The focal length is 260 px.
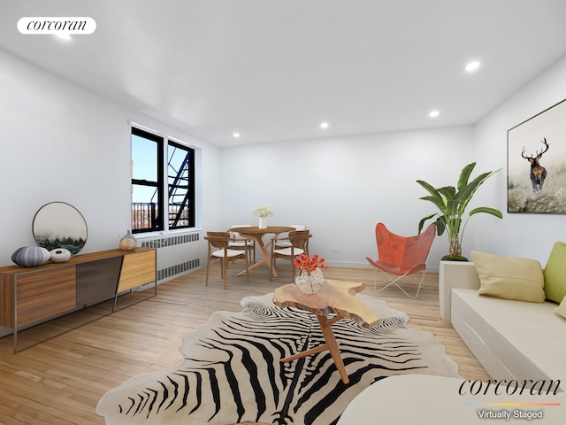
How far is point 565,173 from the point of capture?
250 cm

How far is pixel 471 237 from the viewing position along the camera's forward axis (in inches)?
186

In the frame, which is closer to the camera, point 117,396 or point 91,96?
point 117,396

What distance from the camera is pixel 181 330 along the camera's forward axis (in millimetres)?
2660

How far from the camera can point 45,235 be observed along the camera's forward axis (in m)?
2.81

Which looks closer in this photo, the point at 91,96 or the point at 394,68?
the point at 394,68

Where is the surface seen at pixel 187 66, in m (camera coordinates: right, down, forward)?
(-1.01, -1.55, 2.73)

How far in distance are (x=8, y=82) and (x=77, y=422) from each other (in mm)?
3135

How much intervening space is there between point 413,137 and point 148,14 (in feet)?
15.6

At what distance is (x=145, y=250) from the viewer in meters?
3.63

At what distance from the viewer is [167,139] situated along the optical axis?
15.8 feet

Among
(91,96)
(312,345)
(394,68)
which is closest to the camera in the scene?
(312,345)

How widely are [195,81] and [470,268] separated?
3691 mm

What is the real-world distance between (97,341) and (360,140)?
17.3ft

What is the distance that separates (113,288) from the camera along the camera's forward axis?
3129 millimetres

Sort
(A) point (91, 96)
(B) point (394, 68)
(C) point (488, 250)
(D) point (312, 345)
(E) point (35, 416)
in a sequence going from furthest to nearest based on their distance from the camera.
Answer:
1. (C) point (488, 250)
2. (A) point (91, 96)
3. (B) point (394, 68)
4. (D) point (312, 345)
5. (E) point (35, 416)

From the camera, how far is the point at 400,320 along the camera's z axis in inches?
113

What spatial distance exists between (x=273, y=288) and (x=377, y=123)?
3439mm

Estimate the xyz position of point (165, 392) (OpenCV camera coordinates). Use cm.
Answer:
(-79, 122, 173)

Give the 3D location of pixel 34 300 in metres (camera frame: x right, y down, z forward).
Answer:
(-2.25, 0.80, 2.32)

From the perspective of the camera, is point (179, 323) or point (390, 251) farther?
point (390, 251)

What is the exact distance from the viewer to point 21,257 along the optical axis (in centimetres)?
238

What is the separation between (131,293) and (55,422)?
256 centimetres
